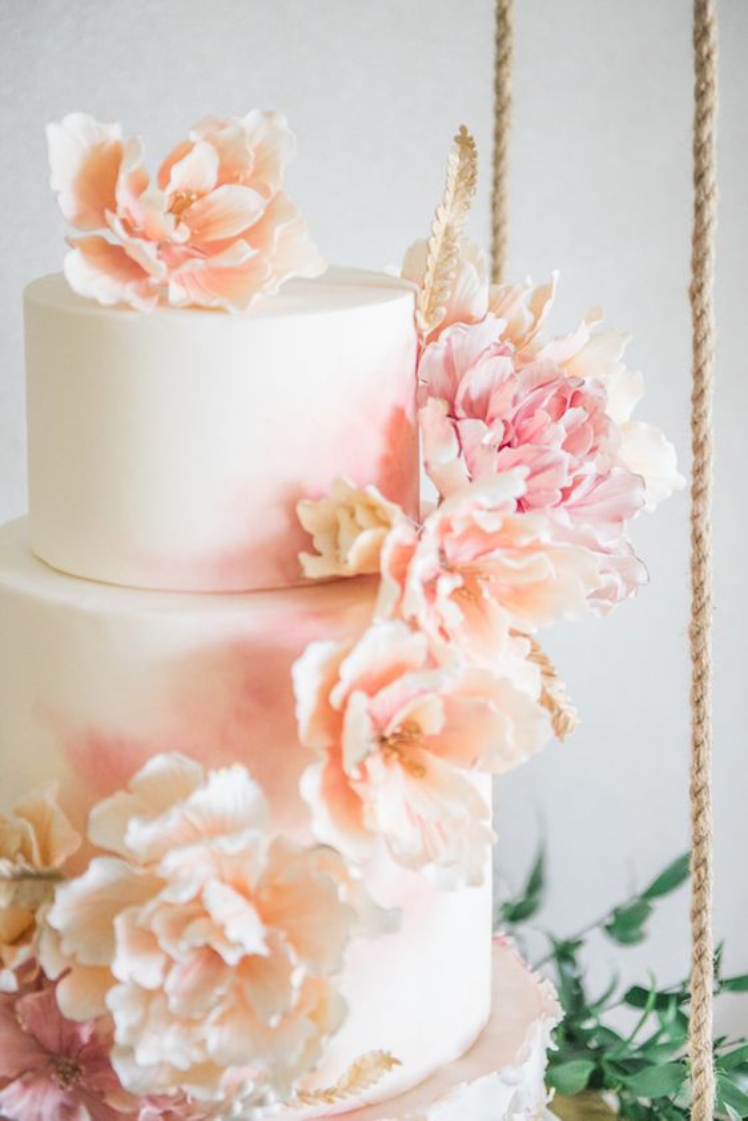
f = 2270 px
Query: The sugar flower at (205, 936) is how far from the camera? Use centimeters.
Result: 78.4 centimeters
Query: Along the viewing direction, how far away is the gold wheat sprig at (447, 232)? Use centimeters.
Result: 91.1 centimeters
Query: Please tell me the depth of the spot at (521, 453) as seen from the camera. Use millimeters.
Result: 873 millimeters
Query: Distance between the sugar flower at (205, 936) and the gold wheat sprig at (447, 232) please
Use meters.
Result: 0.304 meters
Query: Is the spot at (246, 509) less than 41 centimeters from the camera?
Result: nope
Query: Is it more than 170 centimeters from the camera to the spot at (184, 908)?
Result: nope
